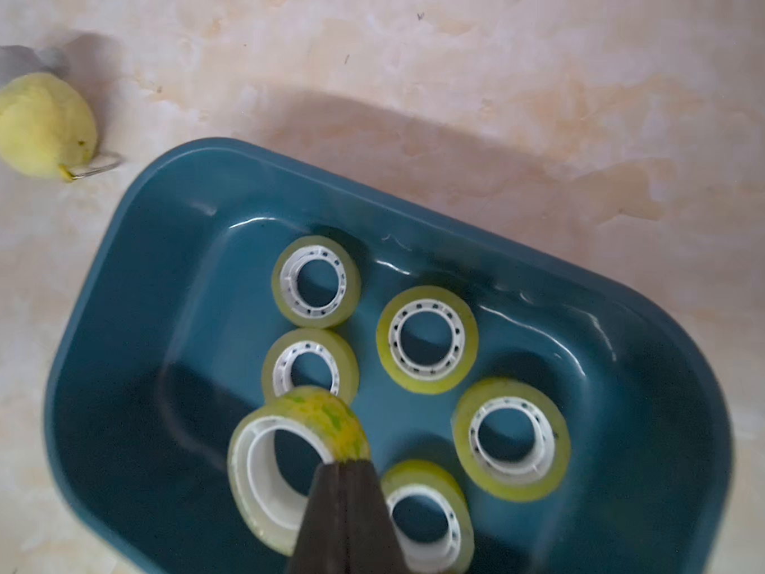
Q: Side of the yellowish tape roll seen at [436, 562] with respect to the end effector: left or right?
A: Right
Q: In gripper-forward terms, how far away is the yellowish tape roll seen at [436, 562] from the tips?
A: Around 3.9 centimeters
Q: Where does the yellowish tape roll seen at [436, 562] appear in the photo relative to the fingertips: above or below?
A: Below
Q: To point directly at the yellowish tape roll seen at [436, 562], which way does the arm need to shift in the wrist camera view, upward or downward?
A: Down
